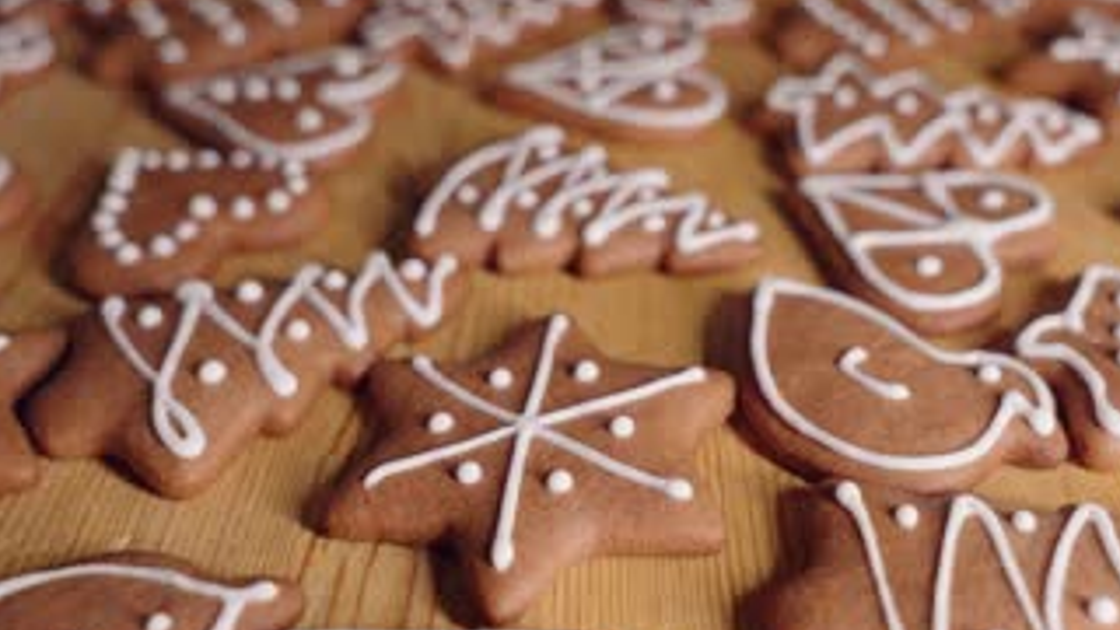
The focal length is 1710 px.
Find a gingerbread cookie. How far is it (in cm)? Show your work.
Position in the image: (225, 365)
Edge pixels: (33, 432), (453, 281)
Span in the image = √((453 − 33)² + (432 − 281)²) = 446 px
Real span ≈ 8.1 cm
Depth = focal length × real span ÷ span in the image = 1710 × 8.1 ÷ 446 = 31.1 cm
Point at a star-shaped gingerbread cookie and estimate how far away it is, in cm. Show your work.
Position in the image: (533, 460)
Edge pixels: (341, 481), (726, 418)
Span in the image = √((726 − 341)² + (481 − 418)²) = 390 px
Real span ≈ 6.7 cm
Depth = focal length × real span ÷ span in the image = 1710 × 6.7 ÷ 390 = 29.4 cm
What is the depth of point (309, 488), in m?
0.297
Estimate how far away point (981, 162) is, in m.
0.381
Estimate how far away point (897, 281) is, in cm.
33.7
